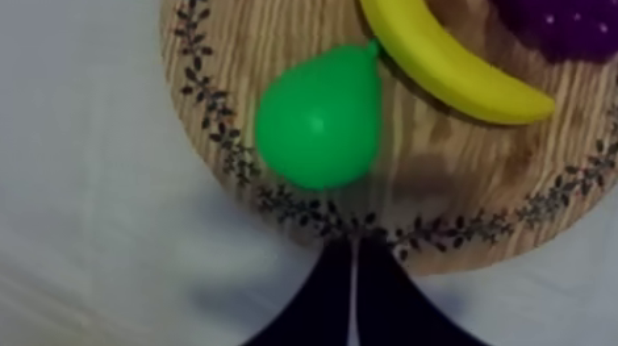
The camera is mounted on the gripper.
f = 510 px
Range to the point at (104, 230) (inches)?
14.3 inches or so.
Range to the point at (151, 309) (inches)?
14.4 inches or so.
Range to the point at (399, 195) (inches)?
12.3 inches or so.
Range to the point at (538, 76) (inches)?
11.4 inches or so.
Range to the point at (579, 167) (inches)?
11.2 inches or so.
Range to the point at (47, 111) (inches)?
14.1 inches or so.
